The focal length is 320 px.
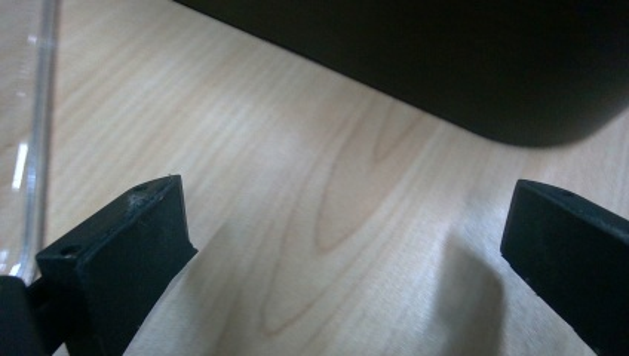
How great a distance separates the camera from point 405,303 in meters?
0.094

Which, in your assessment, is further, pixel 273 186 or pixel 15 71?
pixel 15 71

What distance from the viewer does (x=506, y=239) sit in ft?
0.271

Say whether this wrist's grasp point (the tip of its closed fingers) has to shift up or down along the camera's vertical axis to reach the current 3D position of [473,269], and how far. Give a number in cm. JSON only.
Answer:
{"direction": "down", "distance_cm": 2.0}

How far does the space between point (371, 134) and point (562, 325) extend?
0.082m

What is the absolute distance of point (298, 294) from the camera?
0.095 metres

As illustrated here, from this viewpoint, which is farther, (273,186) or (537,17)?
(273,186)

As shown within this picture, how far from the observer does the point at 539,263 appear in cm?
7.3

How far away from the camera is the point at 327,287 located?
0.315 ft

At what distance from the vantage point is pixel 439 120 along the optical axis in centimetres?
12.4

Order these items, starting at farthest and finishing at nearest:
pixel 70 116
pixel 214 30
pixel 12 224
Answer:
pixel 214 30, pixel 70 116, pixel 12 224

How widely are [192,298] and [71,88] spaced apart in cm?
10.5

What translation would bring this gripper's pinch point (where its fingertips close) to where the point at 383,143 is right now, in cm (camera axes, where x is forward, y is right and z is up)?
(0.6, 1.6, 2.1)

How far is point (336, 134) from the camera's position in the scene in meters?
0.122

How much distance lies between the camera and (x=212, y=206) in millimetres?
108

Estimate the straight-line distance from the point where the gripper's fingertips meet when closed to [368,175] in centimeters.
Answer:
1.3

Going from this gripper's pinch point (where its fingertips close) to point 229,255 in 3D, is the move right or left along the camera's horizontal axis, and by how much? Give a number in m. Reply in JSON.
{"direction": "left", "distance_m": 0.036}

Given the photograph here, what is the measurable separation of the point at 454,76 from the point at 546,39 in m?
0.027

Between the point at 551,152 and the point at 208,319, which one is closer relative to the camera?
the point at 208,319

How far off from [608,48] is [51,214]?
16.7 cm

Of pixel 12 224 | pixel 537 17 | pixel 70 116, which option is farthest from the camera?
pixel 70 116

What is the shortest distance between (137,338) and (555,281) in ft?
0.351

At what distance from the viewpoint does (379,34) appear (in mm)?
109

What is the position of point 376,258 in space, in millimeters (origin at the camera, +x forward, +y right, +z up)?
(100, 19, -25)

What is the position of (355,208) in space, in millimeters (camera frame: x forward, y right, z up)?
(108, 14, -10)

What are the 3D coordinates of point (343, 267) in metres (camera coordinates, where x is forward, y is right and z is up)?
(0.099, 0.009, -0.027)

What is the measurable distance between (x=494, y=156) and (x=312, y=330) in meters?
0.088
